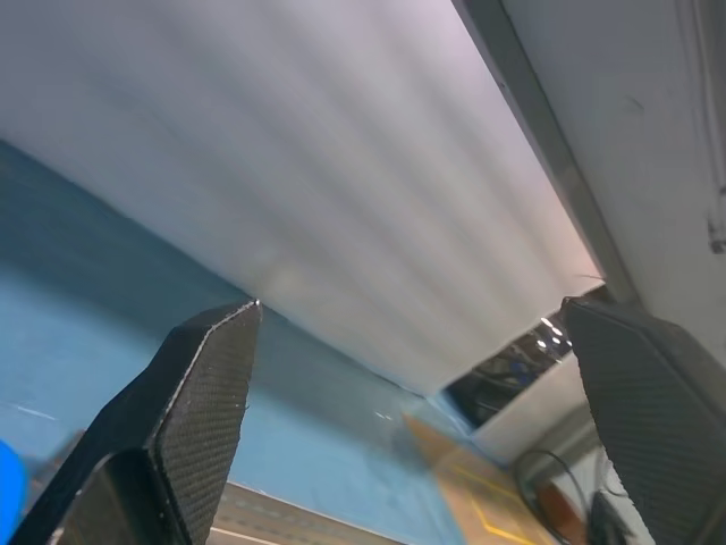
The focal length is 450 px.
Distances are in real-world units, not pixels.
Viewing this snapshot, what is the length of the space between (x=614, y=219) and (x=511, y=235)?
157mm

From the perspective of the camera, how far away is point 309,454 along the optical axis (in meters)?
0.45

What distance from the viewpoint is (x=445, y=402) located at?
108.3 centimetres

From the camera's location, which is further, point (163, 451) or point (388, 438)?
point (388, 438)

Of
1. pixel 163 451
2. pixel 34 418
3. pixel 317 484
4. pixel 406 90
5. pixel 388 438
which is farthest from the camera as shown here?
pixel 388 438

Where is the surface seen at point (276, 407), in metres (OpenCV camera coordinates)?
(-0.091, 0.141, 0.470)

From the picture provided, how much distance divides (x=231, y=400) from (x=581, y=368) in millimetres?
72

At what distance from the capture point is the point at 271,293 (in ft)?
2.08

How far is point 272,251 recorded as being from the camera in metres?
0.59

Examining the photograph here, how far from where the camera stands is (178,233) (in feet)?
1.75

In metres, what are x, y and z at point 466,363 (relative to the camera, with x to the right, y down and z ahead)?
(0.212, 0.184, 0.908)

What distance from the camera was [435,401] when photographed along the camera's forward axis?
39.90 inches

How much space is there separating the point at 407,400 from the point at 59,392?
0.67m

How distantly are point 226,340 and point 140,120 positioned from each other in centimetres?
44.2

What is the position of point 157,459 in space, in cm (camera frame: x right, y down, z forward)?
(-2.7, 2.5, 5.8)

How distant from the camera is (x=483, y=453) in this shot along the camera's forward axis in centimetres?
101.0

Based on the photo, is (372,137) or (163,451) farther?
(372,137)

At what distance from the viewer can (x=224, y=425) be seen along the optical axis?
81 millimetres

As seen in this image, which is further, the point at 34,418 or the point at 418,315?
the point at 418,315

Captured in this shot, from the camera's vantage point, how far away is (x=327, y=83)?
0.48m

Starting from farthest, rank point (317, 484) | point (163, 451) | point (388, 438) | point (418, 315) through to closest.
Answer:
point (418, 315) > point (388, 438) > point (317, 484) > point (163, 451)

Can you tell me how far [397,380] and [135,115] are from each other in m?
0.64

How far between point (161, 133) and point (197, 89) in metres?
0.06
